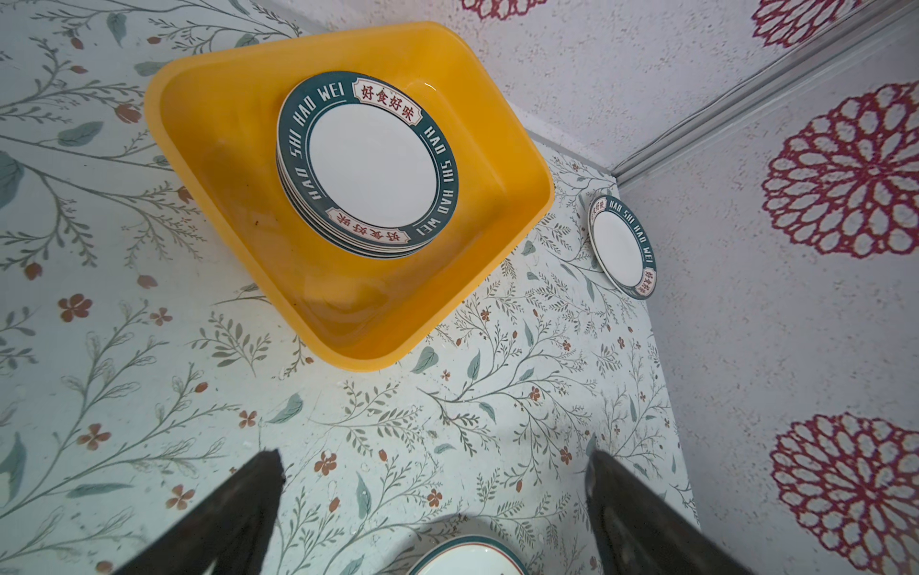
fingertips to the top plate at (368, 160), full move in tool frame pls
1. right: 60 millimeters; up: 48 millimeters; forward: 278 millimeters
2. left: 60 millimeters; up: 48 millimeters; forward: 278 millimeters
3. left: 60 millimeters; down: 48 millimeters; forward: 278 millimeters
4. right: 60 millimeters; down: 48 millimeters; forward: 278 millimeters
2.
Measure the sideways offset of the shallow rectangular yellow-orange plastic bin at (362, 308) from the jaws.
1. right: 64 millimeters
2. left: 64 millimeters
2.
how far in front of the tool tip is the shallow rectangular yellow-orange plastic bin, along the approach
1. 99 millimeters
2. 204 millimeters
2.
